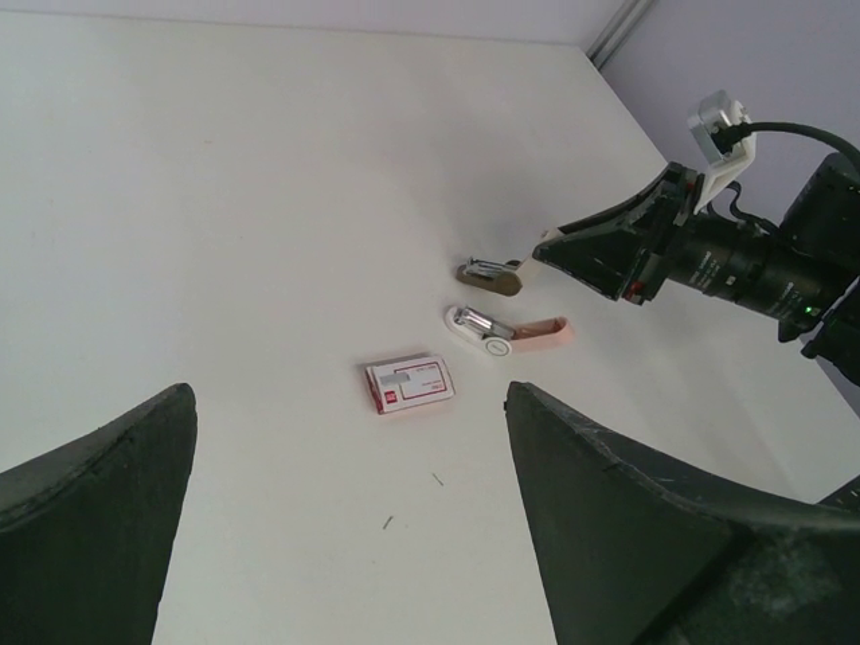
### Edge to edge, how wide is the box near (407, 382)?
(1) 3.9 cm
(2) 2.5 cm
(1) 3.9 cm

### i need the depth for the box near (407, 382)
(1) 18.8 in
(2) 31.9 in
(1) 18.8 in

